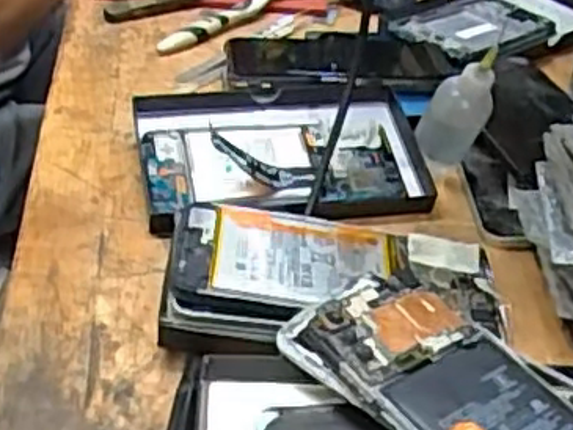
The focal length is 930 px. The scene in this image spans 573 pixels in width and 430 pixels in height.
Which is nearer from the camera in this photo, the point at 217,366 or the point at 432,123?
the point at 217,366

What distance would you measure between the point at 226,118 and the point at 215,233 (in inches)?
5.04

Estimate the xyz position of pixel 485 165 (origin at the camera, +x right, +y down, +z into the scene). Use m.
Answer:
(0.128, -0.033, 0.600)

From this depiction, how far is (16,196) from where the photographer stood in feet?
2.856

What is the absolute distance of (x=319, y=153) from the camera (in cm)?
56.7

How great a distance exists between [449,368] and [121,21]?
43.1 cm

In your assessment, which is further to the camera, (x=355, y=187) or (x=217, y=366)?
(x=355, y=187)

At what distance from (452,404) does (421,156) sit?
23.8 cm

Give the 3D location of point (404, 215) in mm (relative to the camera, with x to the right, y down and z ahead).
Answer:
(70, 0, 558)

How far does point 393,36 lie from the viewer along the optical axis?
72.3 cm

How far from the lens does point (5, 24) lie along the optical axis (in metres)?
0.725

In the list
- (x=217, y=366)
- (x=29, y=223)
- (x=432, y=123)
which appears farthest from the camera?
(x=432, y=123)

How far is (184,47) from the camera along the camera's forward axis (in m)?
0.701

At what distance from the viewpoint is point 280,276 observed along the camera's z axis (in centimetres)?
46.4

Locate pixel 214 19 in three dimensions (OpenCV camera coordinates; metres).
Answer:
(-0.058, -0.156, 0.734)

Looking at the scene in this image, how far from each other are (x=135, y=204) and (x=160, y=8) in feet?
0.827

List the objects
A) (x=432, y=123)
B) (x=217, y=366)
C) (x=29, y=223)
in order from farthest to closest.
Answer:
(x=432, y=123)
(x=29, y=223)
(x=217, y=366)

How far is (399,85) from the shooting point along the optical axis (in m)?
0.637

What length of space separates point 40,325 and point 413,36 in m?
0.388

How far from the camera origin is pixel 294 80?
0.623m

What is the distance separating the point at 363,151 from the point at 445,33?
0.629ft

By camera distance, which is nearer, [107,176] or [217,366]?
[217,366]

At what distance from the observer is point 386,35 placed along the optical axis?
2.382 feet
